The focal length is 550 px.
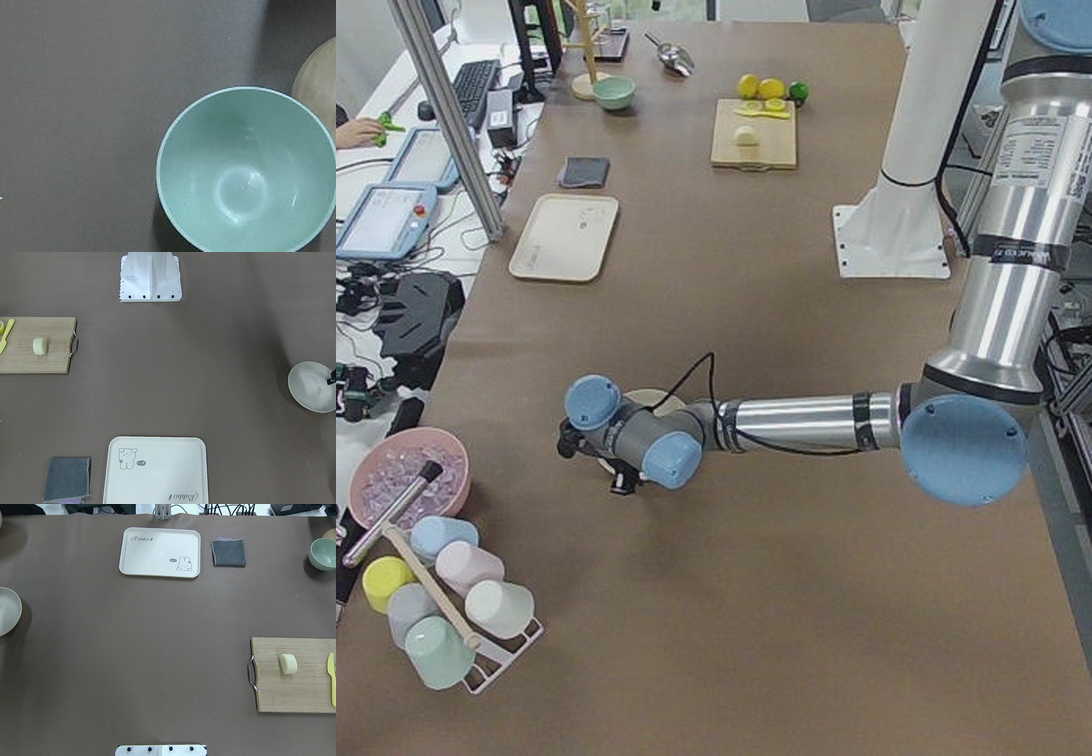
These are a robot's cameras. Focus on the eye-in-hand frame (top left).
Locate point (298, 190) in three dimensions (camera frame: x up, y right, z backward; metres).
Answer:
(-0.051, 0.103, -0.427)

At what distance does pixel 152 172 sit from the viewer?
467mm

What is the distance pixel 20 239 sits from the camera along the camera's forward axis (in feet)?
1.50

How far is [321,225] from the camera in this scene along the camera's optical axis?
0.38 metres

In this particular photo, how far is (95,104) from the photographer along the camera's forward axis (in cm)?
49.5

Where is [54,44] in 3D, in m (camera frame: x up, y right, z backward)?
(0.075, -0.105, -0.521)

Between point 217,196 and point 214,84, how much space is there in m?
0.10

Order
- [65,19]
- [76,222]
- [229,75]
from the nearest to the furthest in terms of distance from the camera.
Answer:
[76,222] → [229,75] → [65,19]

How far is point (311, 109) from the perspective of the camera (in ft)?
1.52

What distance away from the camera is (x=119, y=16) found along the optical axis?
20.70 inches

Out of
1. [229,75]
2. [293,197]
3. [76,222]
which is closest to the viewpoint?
[293,197]

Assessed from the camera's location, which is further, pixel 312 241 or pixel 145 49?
pixel 145 49

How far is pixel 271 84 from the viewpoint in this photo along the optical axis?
485mm

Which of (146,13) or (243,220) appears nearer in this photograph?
(243,220)

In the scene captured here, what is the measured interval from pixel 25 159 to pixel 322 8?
0.985 ft

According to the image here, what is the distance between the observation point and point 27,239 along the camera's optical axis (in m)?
0.46

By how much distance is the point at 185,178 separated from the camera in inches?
17.06

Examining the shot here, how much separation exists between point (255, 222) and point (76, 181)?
156mm

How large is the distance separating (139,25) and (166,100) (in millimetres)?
81

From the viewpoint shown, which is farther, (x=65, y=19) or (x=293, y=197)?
(x=65, y=19)

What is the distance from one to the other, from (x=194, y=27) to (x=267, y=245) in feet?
0.71

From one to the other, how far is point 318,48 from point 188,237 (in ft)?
0.70

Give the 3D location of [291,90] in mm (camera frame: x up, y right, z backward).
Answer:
(31, 109, -482)
